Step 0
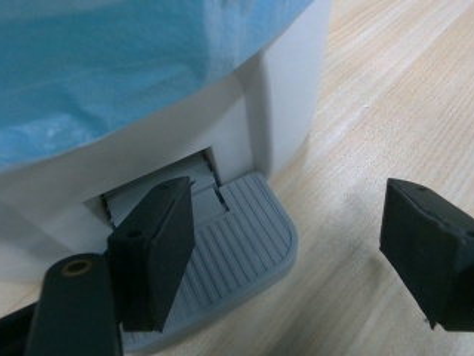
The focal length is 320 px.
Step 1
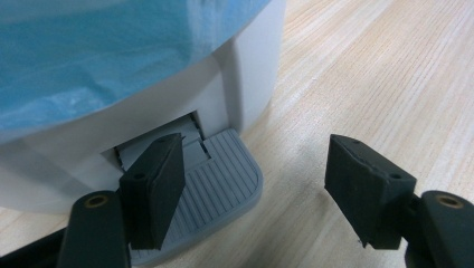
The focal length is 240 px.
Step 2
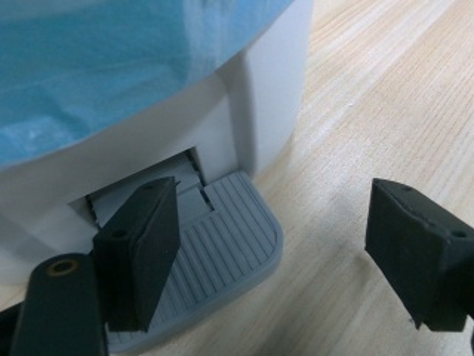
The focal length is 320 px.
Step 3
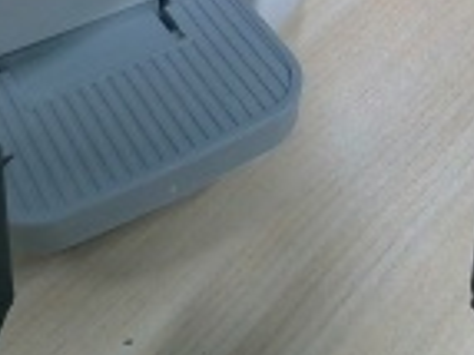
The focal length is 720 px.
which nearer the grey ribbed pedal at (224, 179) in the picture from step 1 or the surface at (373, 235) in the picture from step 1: The surface at (373, 235) in the picture from step 1.
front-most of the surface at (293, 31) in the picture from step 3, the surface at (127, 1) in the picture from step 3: The surface at (127, 1) in the picture from step 3.
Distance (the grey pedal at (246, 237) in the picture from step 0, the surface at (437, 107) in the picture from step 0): 11.3cm.
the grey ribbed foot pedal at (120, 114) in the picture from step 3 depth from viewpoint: 14.0cm.
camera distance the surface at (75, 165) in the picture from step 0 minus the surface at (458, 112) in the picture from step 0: -5.5cm.
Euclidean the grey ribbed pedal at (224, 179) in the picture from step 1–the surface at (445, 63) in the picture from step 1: 16.2cm.
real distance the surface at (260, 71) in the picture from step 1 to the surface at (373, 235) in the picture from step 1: 7.2cm.
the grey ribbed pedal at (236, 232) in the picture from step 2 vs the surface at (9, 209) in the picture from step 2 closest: The surface at (9, 209) in the picture from step 2.
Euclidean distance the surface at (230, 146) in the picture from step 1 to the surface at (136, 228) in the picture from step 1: 6.3cm.
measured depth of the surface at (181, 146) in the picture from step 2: 10.4cm.
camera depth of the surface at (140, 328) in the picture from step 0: 6.9cm.
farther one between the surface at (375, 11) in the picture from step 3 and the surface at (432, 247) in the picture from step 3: The surface at (375, 11) in the picture from step 3.
